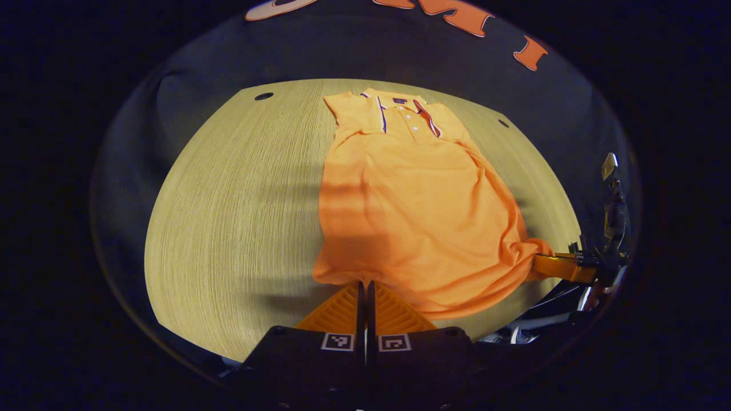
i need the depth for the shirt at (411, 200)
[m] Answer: 0.227 meters
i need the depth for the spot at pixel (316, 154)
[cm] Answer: 25.5 centimeters
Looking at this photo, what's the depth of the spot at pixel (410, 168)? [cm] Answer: 25.8 centimeters
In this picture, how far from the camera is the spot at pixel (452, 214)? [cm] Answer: 22.2 centimeters
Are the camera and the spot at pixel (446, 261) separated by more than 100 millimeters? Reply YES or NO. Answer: YES
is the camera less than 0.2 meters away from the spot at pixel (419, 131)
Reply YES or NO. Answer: NO
